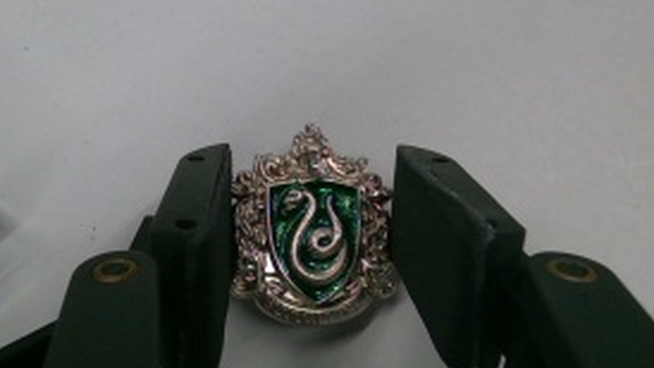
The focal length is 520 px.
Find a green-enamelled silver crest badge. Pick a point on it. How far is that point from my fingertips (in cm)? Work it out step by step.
Where the fingertips would meet: at (321, 218), depth ≈ 11.4 cm
Green-enamelled silver crest badge: at (313, 273), depth ≈ 9.2 cm
Ahead = object depth - fingertip depth = 9.2 - 11.4 = -2.2 cm
Right of the fingertips ≈ -0.3 cm
Down from the fingertips ≈ 0.8 cm
Straight-line distance = sqrt(ahead^2 + right^2 + down^2) = sqrt((-2.2)^2 + (-0.3)^2 + 0.8^2) = 2.4 cm
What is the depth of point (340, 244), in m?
0.093
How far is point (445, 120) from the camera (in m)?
0.126
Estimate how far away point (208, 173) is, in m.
0.095
